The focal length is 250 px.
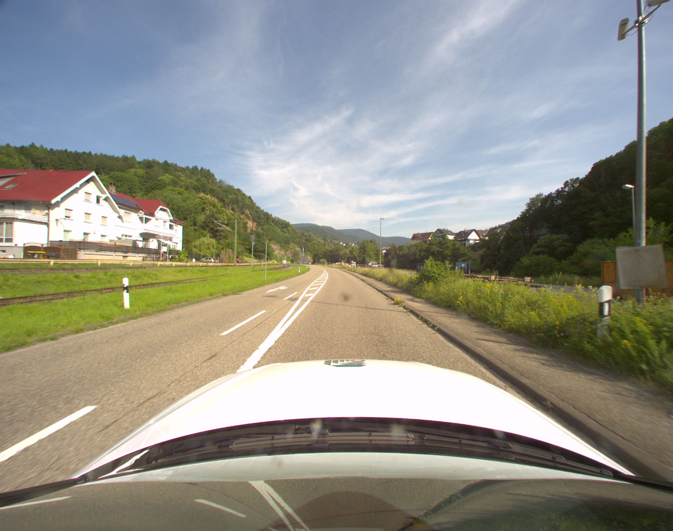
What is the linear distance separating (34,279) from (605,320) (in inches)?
835

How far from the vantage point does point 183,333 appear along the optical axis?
583cm

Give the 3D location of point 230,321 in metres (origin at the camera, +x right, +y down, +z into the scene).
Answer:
(-3.11, 1.60, 7.10)

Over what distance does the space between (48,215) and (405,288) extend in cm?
4076

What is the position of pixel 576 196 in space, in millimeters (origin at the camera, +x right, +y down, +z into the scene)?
(72503, -20550, 77590)

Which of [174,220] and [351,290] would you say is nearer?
[351,290]

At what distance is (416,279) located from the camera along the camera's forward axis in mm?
14412

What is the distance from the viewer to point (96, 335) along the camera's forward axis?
588cm

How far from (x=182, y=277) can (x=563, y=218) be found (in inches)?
4045

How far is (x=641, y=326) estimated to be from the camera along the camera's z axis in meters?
3.38

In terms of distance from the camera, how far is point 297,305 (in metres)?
9.69

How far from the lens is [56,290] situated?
12.0 meters

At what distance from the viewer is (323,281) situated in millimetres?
24478

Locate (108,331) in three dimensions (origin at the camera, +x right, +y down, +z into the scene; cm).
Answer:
(-569, 163, 617)

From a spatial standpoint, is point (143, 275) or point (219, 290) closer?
point (219, 290)

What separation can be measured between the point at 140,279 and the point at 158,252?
2894cm

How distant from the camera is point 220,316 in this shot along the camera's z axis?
7.80m

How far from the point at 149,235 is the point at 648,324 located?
56.9 m

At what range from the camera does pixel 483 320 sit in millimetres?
6290

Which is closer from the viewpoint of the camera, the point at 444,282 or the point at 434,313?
the point at 434,313

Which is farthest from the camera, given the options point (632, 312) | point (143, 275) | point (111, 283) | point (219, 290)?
point (143, 275)

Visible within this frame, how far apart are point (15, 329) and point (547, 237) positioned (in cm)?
10147

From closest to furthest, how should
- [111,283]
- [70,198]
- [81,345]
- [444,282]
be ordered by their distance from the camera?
1. [81,345]
2. [444,282]
3. [111,283]
4. [70,198]
